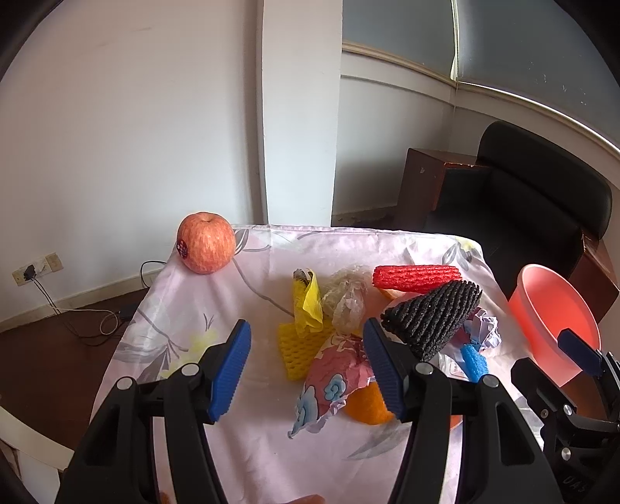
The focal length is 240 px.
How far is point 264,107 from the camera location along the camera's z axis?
2.050 feet

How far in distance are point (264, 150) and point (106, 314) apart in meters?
0.966

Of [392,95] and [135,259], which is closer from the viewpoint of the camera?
[135,259]

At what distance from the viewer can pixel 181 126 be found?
0.641 metres

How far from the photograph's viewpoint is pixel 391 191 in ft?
4.446

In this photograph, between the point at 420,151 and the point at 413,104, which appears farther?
the point at 413,104

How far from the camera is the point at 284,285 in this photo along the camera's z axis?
0.964 ft

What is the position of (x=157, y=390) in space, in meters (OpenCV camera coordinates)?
(-0.056, 0.047, 0.066)

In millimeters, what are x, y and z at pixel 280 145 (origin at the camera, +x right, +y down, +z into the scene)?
(-93, -395, 727)

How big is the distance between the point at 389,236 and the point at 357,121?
920mm

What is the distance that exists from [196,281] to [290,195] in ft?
2.104

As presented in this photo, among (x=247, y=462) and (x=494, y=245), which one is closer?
(x=247, y=462)

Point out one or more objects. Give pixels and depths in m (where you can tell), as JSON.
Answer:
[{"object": "red-yellow apple", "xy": [205, 242], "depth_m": 0.271}, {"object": "yellow foam net", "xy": [298, 345]}, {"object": "round orange fruit", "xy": [364, 405], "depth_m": 0.165}]

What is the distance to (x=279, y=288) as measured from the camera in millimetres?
290

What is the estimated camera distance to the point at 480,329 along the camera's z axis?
184 millimetres

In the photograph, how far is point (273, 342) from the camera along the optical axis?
23.1 centimetres

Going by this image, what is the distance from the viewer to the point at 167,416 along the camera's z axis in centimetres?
5.0

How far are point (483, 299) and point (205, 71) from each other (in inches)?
37.30
